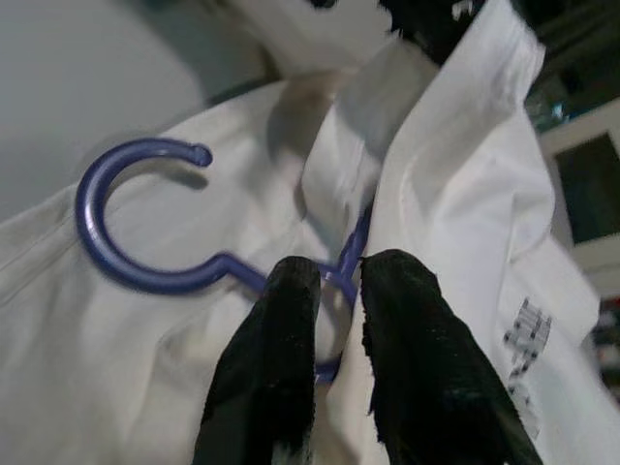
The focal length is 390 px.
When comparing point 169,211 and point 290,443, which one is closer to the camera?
point 290,443

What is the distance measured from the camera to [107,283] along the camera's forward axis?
12.7 centimetres

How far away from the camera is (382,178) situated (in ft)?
0.523

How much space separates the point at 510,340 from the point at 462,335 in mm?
165

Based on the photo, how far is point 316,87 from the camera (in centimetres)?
23.6

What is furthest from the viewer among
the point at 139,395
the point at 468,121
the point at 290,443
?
the point at 468,121

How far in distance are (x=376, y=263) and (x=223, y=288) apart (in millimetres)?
73

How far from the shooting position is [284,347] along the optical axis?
0.066 meters

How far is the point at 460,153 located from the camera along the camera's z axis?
178mm

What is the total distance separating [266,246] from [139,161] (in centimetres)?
5.9

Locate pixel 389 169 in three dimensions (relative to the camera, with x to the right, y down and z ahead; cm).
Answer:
(3.3, -2.4, 16.0)

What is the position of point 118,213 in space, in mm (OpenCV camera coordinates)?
(-68, -5, 139)

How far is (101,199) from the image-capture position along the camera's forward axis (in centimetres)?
13.2

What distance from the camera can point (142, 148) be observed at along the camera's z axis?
0.481 feet

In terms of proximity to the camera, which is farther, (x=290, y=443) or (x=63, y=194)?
(x=63, y=194)

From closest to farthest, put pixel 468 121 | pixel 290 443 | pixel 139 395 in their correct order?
pixel 290 443, pixel 139 395, pixel 468 121

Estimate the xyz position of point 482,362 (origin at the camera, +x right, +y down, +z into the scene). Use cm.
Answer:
(2.8, 2.2, 6.3)

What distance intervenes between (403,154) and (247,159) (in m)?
0.074

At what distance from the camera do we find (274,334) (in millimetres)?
68

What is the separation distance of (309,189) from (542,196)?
0.500 ft

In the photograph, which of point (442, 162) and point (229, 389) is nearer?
point (229, 389)

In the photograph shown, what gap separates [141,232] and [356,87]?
0.106 m

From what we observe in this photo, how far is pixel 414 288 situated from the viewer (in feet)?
0.254
